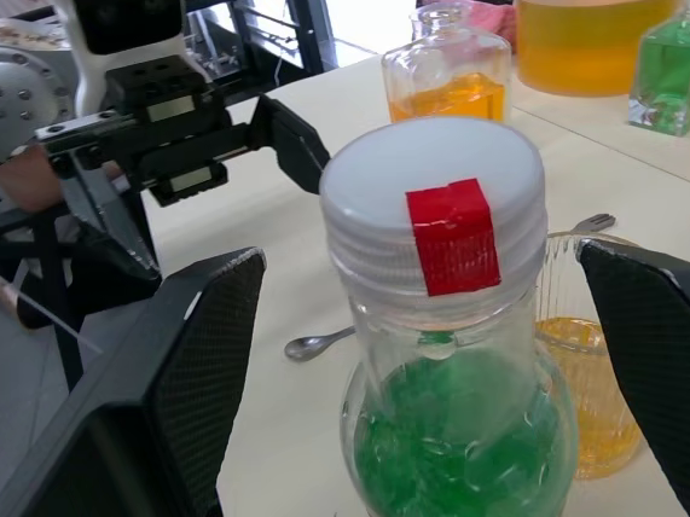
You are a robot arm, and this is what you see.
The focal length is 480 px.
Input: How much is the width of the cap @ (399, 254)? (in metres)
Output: 0.036 metres.
